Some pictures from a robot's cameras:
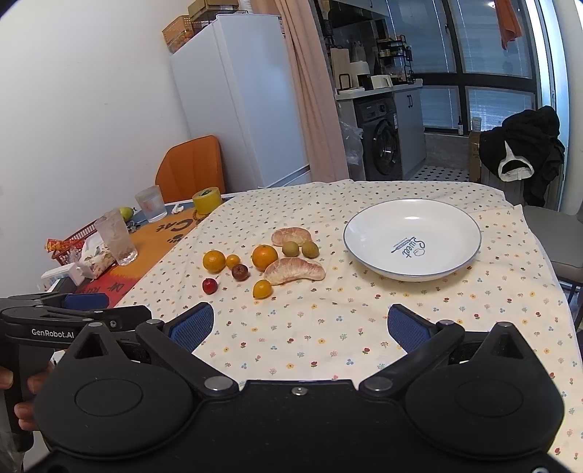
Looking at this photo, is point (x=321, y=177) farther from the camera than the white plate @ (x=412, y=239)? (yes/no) yes
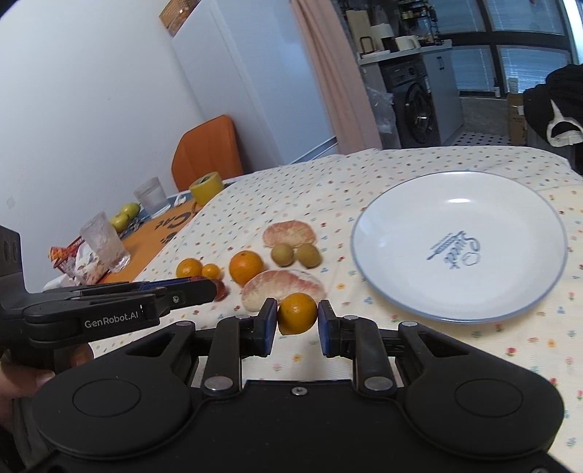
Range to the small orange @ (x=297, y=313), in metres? 0.12
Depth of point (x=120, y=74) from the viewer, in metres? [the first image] 1.00
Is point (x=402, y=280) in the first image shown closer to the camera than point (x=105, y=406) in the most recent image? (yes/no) no
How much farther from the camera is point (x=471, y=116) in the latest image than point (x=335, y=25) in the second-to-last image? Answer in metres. 0.33
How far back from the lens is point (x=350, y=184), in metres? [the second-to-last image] 0.66
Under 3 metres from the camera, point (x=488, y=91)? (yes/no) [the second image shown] yes
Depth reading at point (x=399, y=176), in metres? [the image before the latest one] 2.17
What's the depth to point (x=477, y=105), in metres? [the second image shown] 1.93
